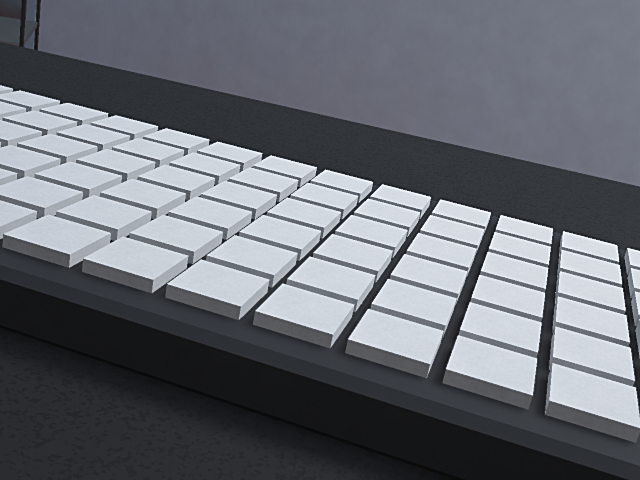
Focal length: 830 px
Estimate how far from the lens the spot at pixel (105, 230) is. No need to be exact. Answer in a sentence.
The camera is separated from the spot at pixel (105, 230) by 19 cm.

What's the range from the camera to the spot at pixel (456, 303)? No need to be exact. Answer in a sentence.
The depth of the spot at pixel (456, 303) is 19 cm.

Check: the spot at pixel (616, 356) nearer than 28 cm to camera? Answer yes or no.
yes

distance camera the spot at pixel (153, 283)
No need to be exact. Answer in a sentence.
The distance from the camera to the spot at pixel (153, 283) is 17 cm.

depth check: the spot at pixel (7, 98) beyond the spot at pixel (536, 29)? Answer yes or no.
no

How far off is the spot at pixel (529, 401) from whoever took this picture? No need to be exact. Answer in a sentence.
The range from the camera to the spot at pixel (529, 401) is 15 cm.

